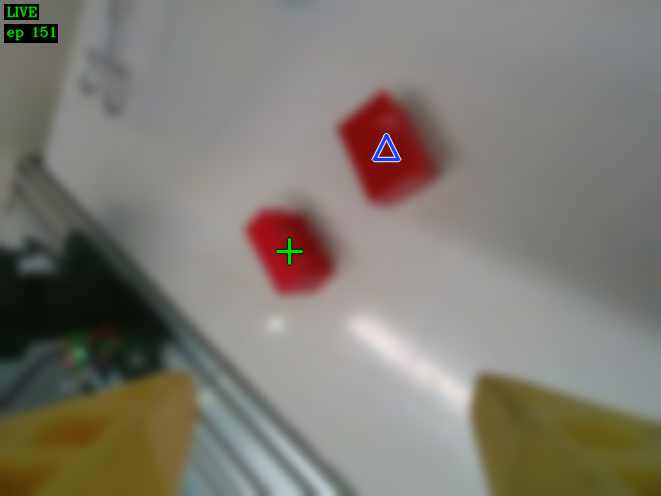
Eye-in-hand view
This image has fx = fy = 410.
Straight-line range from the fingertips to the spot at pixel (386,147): 139 mm.
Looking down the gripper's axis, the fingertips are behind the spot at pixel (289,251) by 130 mm.
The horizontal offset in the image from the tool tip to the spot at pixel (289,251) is 24 mm left.
